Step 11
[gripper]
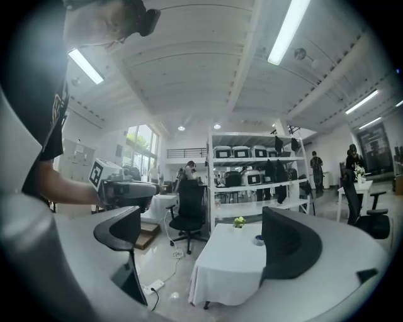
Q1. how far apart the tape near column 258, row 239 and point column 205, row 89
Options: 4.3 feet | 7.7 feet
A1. 7.7 feet

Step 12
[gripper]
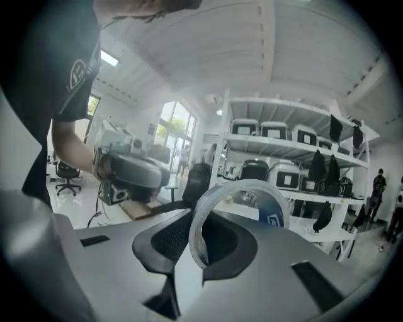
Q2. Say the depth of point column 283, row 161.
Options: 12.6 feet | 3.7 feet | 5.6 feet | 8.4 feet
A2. 3.7 feet

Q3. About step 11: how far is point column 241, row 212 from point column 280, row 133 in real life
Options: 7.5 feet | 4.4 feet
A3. 7.5 feet

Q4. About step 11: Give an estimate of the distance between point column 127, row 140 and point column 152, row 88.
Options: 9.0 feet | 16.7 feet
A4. 9.0 feet

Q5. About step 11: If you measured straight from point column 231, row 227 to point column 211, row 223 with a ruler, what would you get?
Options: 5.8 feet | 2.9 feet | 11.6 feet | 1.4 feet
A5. 1.4 feet

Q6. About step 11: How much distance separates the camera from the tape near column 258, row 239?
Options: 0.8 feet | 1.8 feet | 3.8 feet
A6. 1.8 feet

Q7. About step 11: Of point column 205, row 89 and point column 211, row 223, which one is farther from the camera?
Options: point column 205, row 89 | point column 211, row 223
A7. point column 205, row 89

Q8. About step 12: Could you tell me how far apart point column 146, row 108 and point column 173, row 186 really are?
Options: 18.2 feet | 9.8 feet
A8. 9.8 feet

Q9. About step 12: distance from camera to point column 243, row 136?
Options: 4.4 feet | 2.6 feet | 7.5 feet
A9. 2.6 feet

